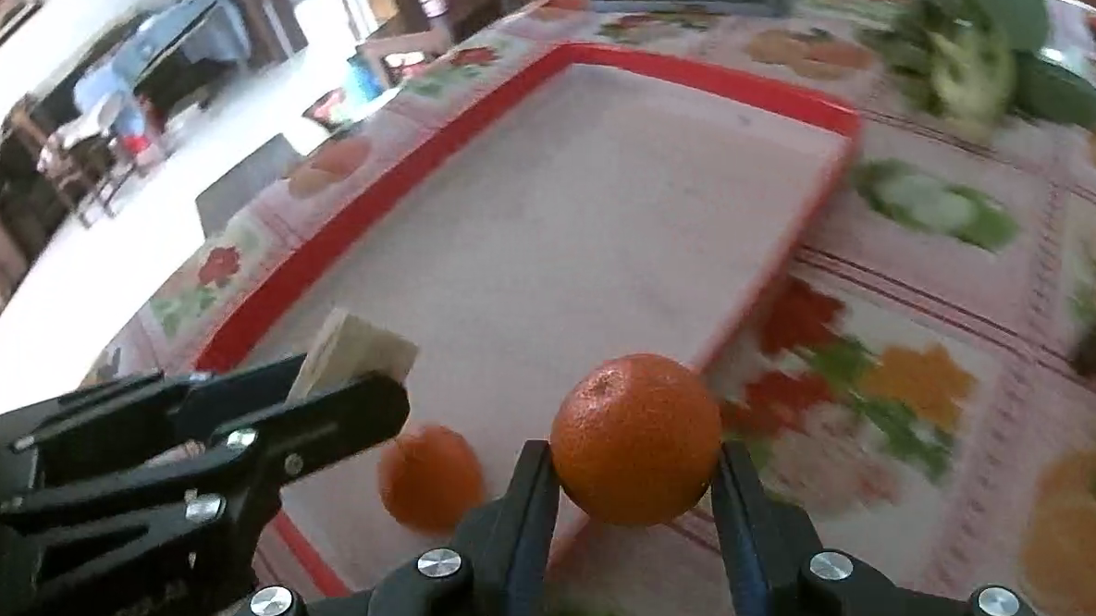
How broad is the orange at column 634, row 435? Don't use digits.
three centimetres

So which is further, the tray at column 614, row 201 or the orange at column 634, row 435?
the tray

